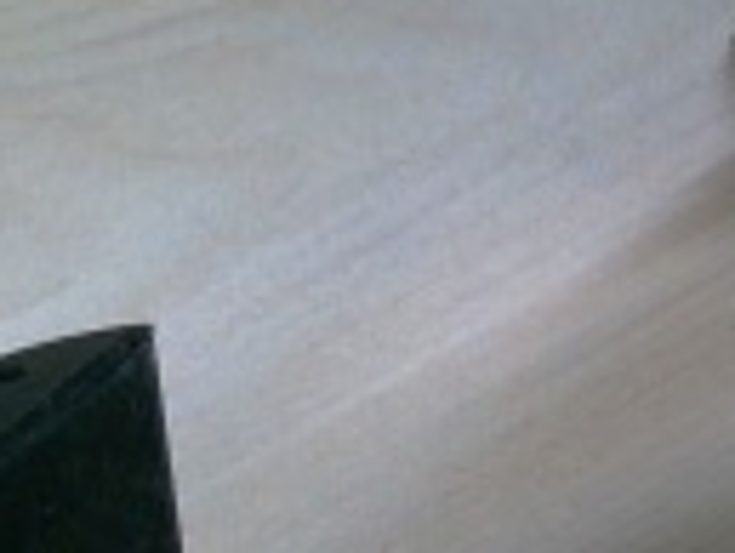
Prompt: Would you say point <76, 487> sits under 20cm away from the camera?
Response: yes

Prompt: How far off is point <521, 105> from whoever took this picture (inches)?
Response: approximately 7.0in

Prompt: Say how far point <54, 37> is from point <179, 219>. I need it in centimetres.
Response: approximately 3.2cm

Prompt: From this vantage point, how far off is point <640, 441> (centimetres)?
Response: approximately 15.9cm

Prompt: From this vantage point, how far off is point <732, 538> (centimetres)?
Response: approximately 15.3cm

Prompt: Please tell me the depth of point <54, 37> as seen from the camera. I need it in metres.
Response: approximately 0.185m

